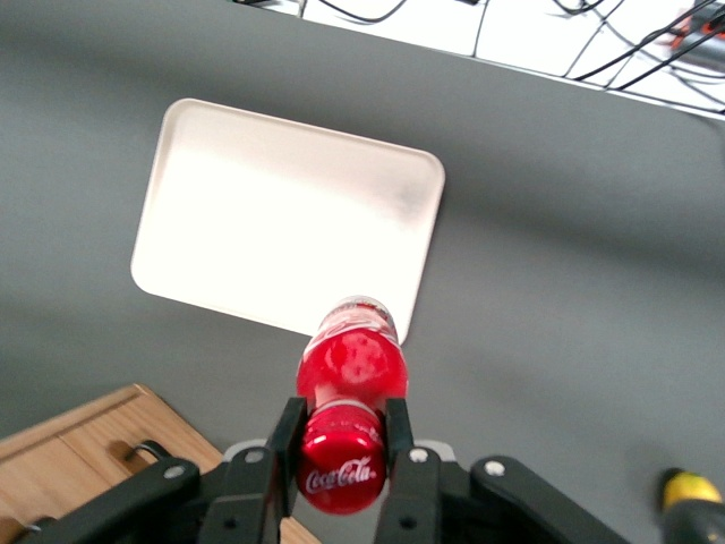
### Figure out the length of the tray at (282, 214). Tell me briefly.
In real life, the tray at (282, 214) is about 38.6 centimetres long.

### How wide must the gripper open to fit around the tray at (282, 214)? Tell me briefly.
In reality, the tray at (282, 214) is 26.9 centimetres wide.

### Estimate how far the bottle at (350, 363) lies from the tray at (282, 214) in the physical scene. Tell me briefly.
A string stretched from the tray at (282, 214) to the bottle at (350, 363) would measure 44.5 centimetres.

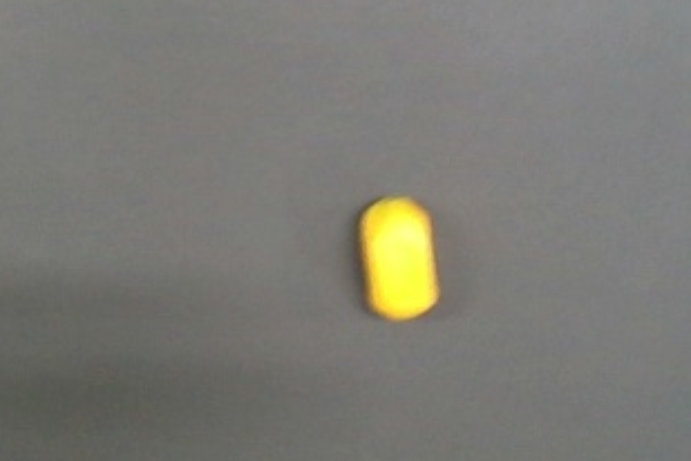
### Figure out the length of the lemon at (399, 258). Tell me briefly.
In real life, the lemon at (399, 258) is about 8.2 centimetres long.

### How wide must the gripper open to fit around the lemon at (399, 258)? Tell me briefly.
In reality, the lemon at (399, 258) is 5.1 centimetres wide.

